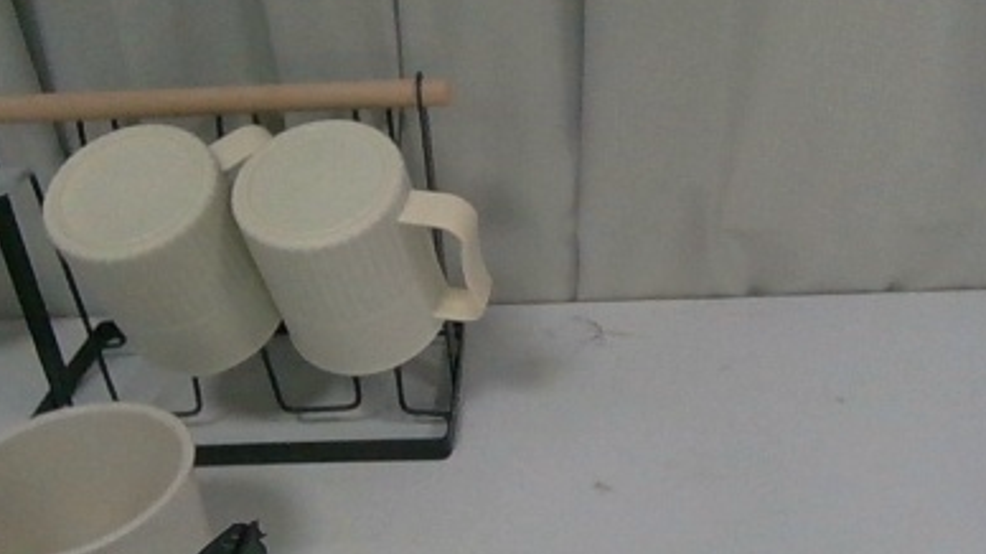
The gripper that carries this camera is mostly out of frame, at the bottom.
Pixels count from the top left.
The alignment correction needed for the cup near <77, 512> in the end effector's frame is 20.9 cm to the left and 21.8 cm down.
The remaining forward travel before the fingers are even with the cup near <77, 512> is 24.4 cm.
